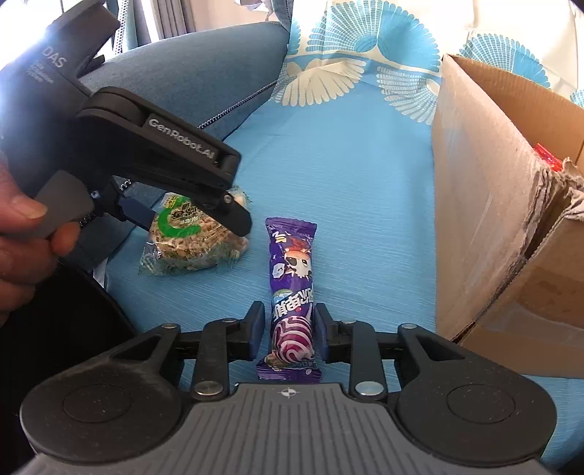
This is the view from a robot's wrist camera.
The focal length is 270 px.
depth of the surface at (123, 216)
184 millimeters

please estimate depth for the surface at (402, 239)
212 millimeters

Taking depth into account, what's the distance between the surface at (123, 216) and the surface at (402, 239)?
225 millimeters

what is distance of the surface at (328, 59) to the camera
427 millimeters

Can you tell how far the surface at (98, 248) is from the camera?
208 millimeters

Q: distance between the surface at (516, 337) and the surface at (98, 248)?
319 millimeters

